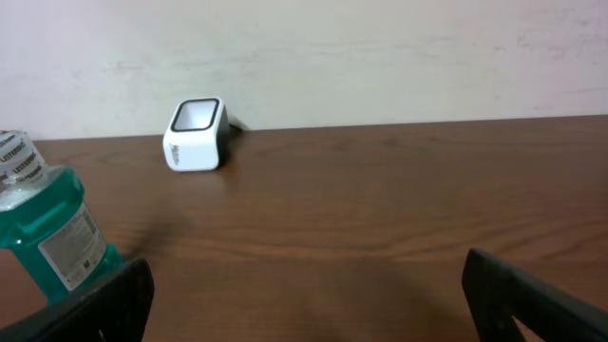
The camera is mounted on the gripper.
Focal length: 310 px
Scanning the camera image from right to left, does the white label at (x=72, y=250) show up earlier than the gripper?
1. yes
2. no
2.
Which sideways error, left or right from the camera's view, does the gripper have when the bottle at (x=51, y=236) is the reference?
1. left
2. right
2.
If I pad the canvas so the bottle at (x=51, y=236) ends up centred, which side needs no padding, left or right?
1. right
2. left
1.
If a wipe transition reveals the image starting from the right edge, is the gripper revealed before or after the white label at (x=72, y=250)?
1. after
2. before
2.
